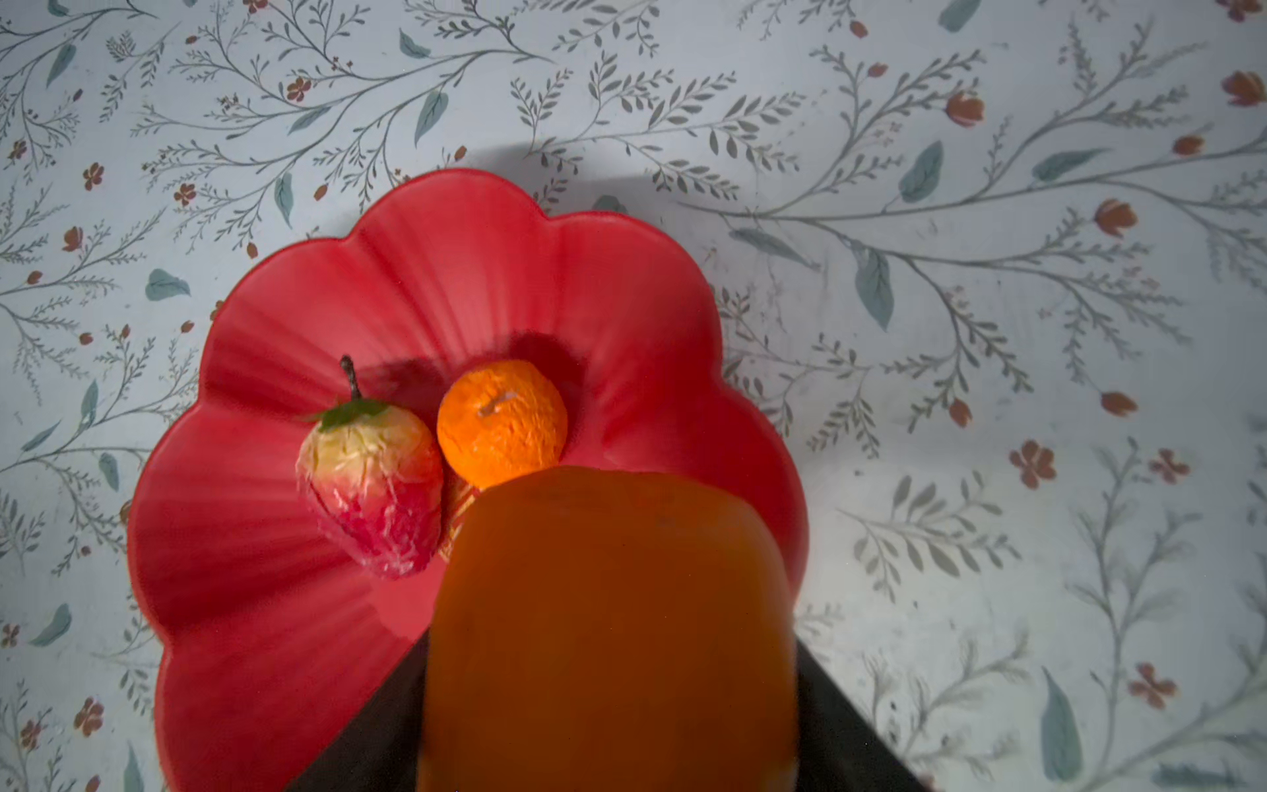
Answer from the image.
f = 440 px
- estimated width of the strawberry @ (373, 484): 6.4 cm
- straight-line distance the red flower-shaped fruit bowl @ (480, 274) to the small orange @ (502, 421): 6.8 cm
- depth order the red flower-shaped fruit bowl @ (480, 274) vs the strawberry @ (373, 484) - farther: the red flower-shaped fruit bowl
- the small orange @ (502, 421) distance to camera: 17.0 cm
